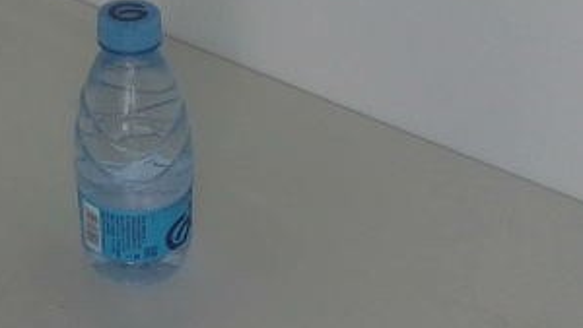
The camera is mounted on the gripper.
For a 0.031 meters opening, is the bottle located at (133, 129) narrow enough?
a) No b) Yes
a
